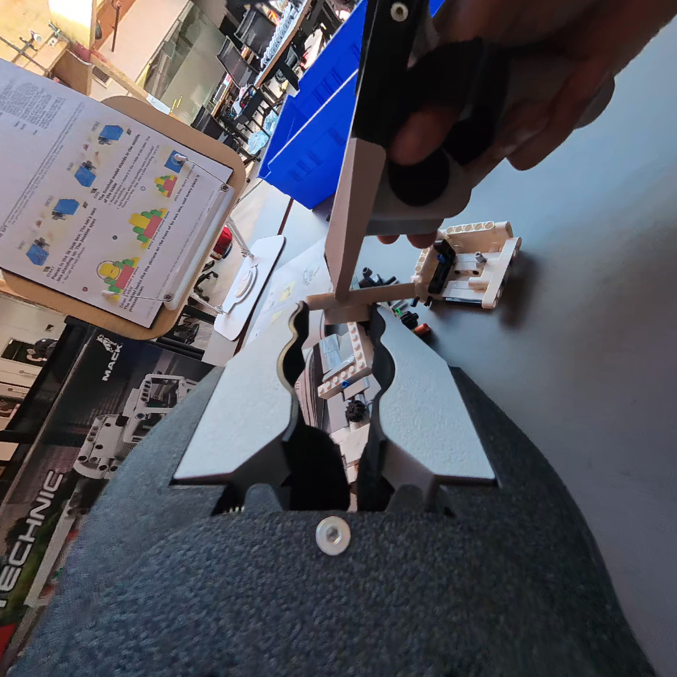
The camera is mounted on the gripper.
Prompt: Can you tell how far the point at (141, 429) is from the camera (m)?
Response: 0.388

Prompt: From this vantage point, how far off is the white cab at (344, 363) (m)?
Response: 0.205

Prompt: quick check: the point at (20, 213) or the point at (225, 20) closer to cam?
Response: point at (20, 213)

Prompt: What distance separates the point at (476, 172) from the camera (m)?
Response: 0.145

